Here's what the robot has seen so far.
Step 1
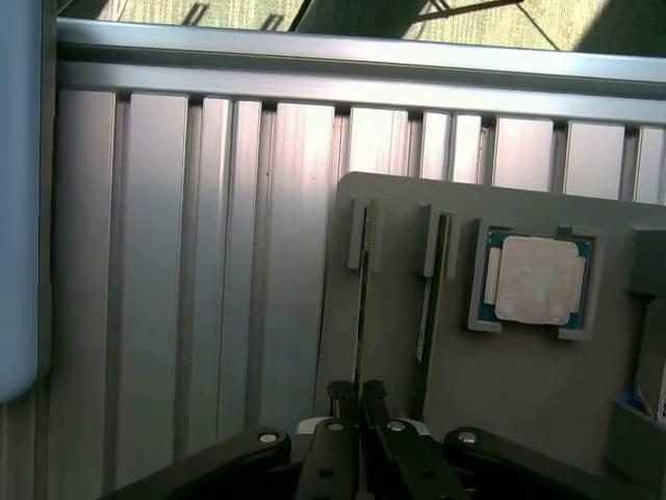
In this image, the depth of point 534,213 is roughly 0.217m.
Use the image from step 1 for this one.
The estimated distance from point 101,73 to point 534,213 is 0.246m.
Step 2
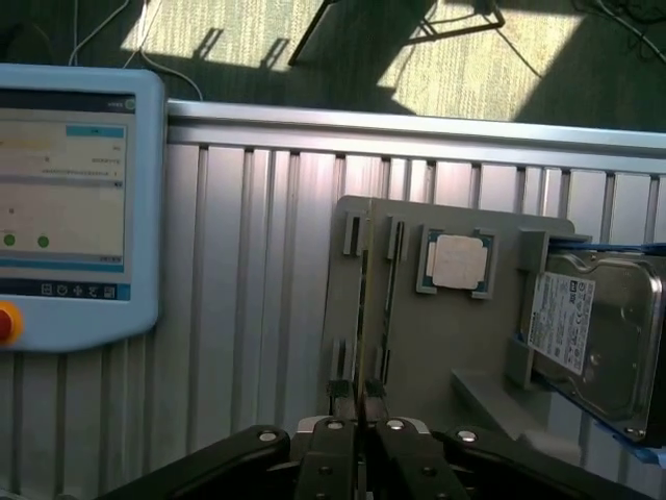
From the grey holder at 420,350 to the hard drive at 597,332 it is 0.142m.
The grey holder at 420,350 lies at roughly 0.357m from the camera.
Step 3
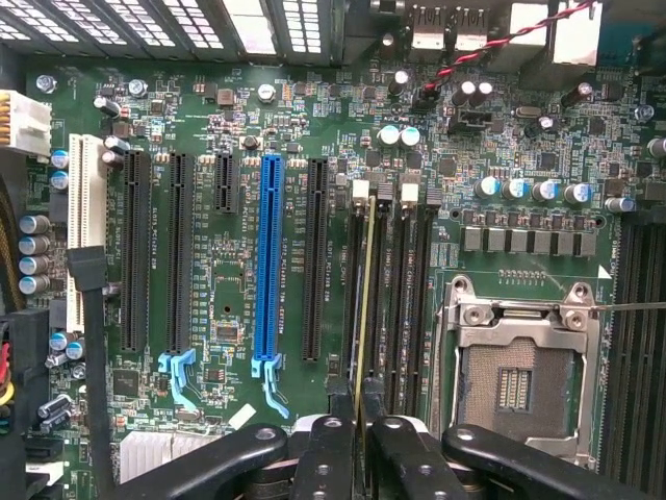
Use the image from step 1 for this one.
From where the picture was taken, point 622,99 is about 0.223m away.
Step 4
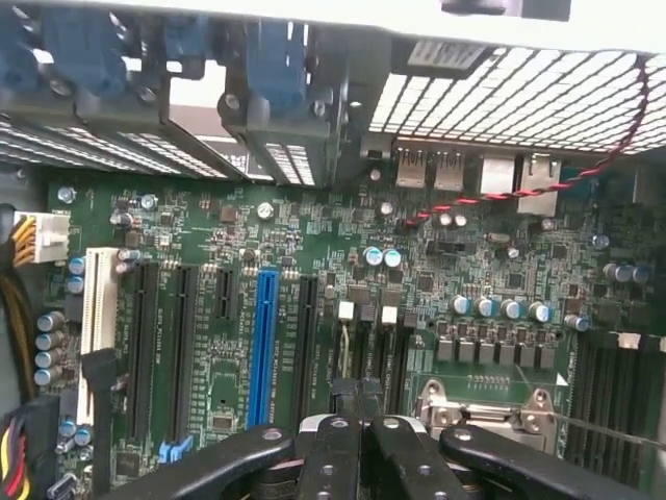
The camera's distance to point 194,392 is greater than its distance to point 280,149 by 0.094m.
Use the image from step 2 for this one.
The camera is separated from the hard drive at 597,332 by 0.251m.
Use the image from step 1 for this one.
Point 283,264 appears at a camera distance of 0.225m.
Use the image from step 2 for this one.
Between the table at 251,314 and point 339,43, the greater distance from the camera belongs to point 339,43.
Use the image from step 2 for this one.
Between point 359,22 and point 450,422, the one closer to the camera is point 450,422.
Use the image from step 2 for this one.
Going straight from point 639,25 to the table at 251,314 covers 1.456m.
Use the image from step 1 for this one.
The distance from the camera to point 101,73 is 0.222m.
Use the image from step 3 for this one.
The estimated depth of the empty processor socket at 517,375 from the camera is 0.189m.
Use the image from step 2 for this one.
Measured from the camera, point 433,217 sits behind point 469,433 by 0.253m.
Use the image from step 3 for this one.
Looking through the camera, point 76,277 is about 0.166m away.
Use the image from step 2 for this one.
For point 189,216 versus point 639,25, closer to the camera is point 189,216.
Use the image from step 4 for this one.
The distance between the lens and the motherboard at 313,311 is 0.201m.
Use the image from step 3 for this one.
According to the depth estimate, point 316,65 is 0.183m from the camera.
